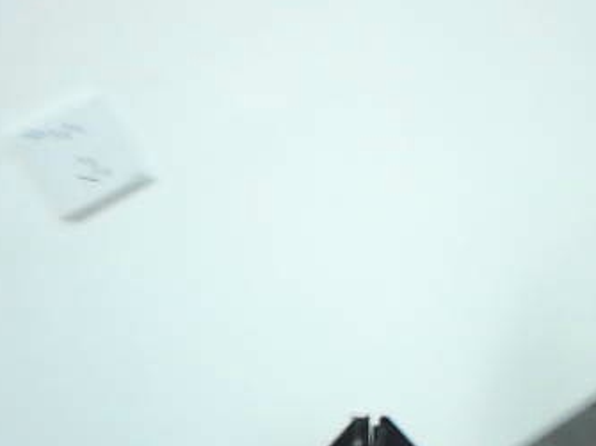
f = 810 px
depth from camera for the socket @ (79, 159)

0.734 m.

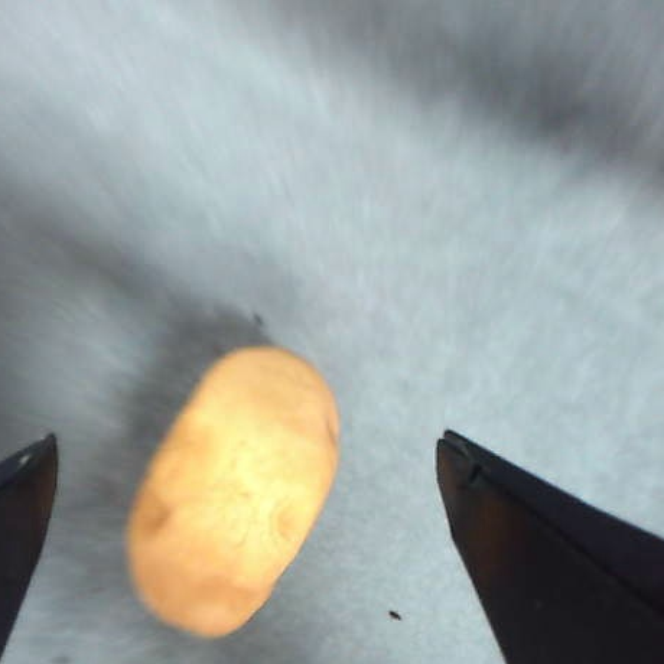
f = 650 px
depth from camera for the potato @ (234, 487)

0.195 m.

